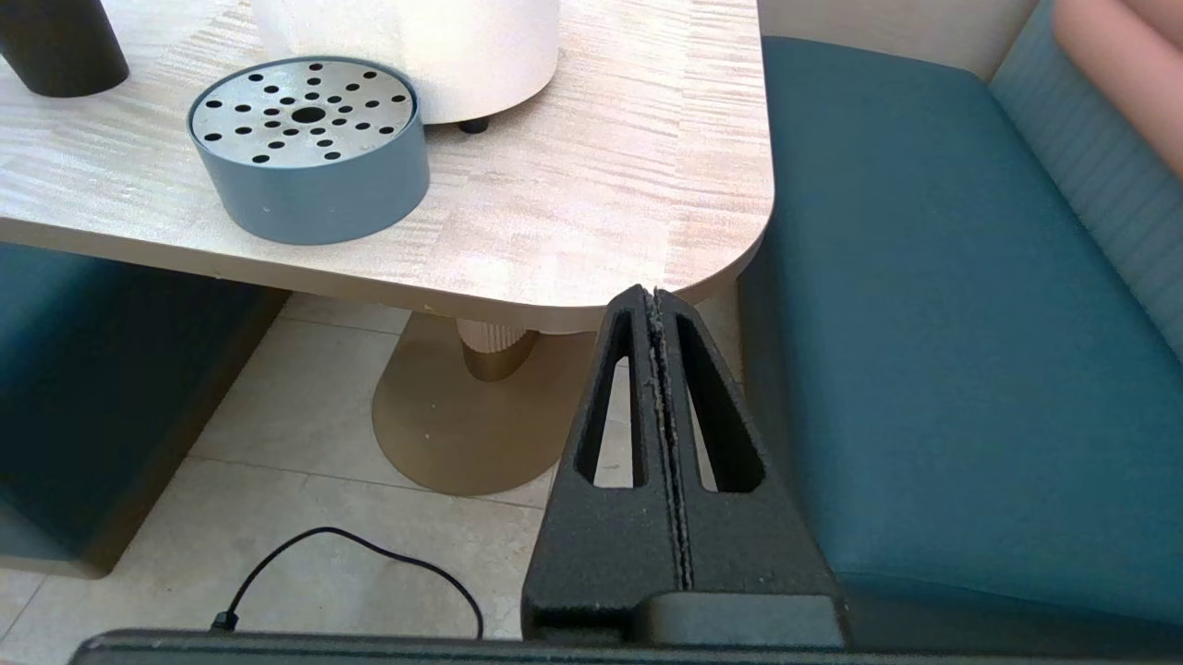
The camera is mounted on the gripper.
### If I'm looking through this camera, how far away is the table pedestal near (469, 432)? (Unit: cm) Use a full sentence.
In camera coordinates, the table pedestal near (469, 432) has a depth of 109.3 cm.

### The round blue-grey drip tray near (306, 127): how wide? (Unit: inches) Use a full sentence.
In reality, the round blue-grey drip tray near (306, 127) is 4.4 in wide.

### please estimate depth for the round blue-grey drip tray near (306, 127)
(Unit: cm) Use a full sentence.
The round blue-grey drip tray near (306, 127) has a depth from the camera of 31.6 cm.

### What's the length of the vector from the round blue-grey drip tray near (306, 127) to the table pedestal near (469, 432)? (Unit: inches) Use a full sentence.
The segment joining the round blue-grey drip tray near (306, 127) and the table pedestal near (469, 432) has a length of 32.8 in.

